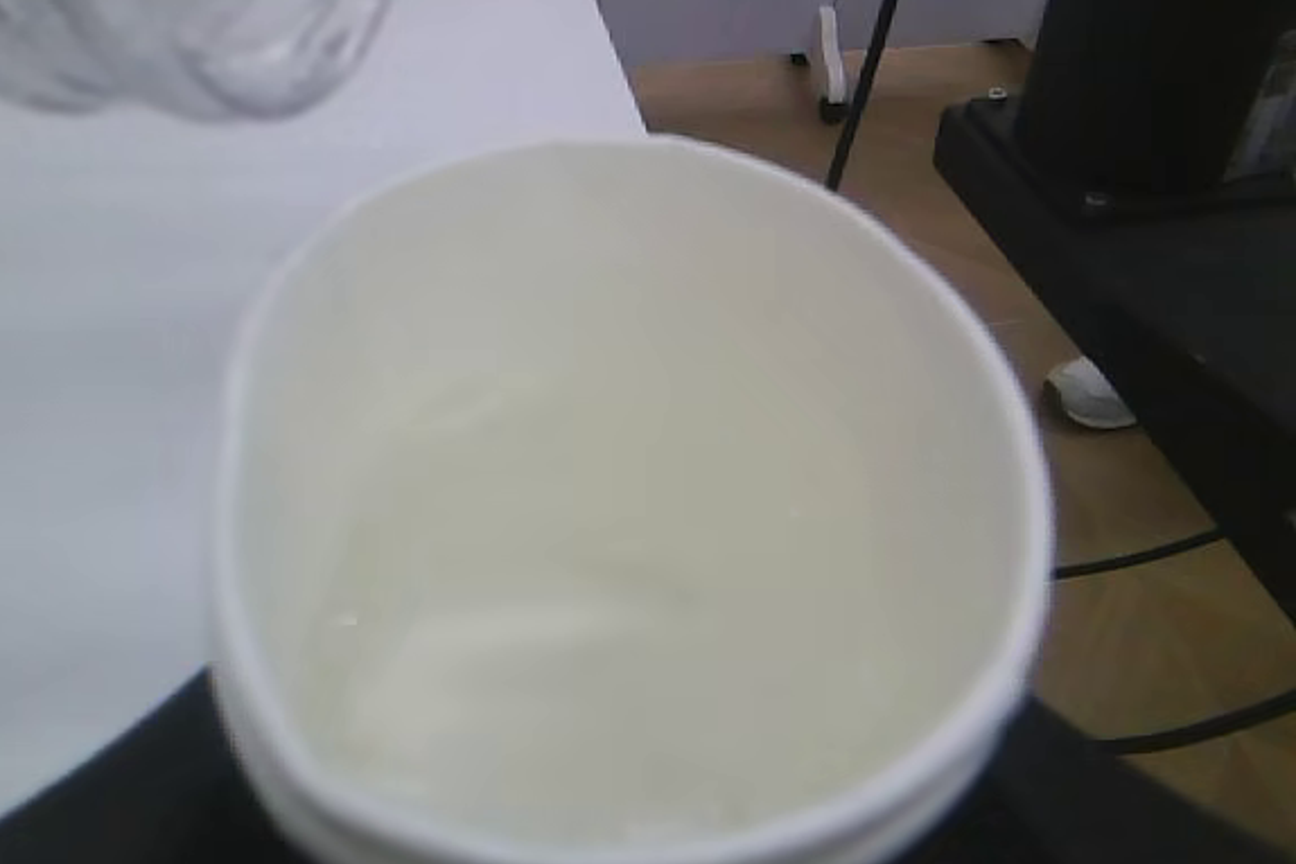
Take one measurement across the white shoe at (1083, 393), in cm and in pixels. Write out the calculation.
True size ≈ 10.2 cm
Edges: (1061, 367), (1113, 429)
Apparent size = √((1113 − 1061)² + (429 − 367)²) = 81 px
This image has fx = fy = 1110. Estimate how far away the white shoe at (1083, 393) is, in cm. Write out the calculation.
Depth = focal length × true size ÷ apparent size = 1110 × 10.2 ÷ 81 = 139.8 cm
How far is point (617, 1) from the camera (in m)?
1.92
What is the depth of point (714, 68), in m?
2.17
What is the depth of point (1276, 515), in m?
0.29
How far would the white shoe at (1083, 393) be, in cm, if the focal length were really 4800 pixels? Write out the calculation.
Depth = focal length × true size ÷ apparent size = 4800 × 10.2 ÷ 81 = 604.4 cm
